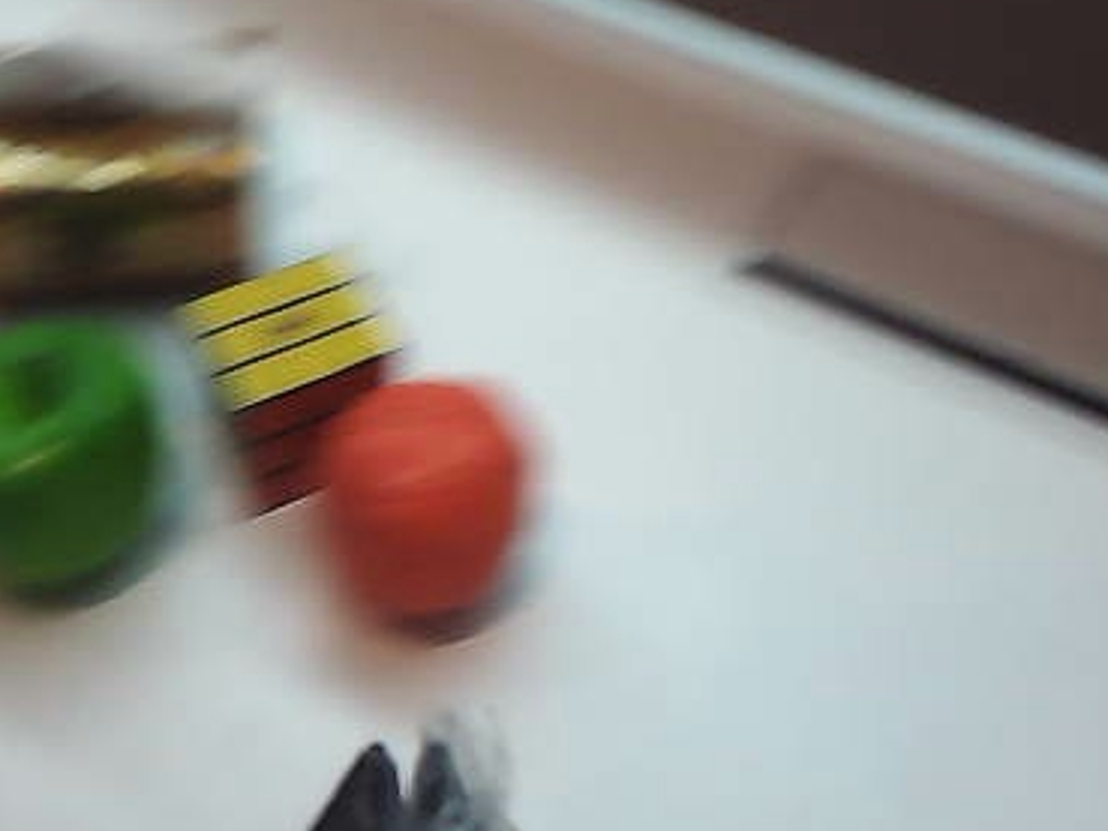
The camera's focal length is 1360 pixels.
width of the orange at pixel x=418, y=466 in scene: 6 cm
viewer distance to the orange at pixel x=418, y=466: 42 cm
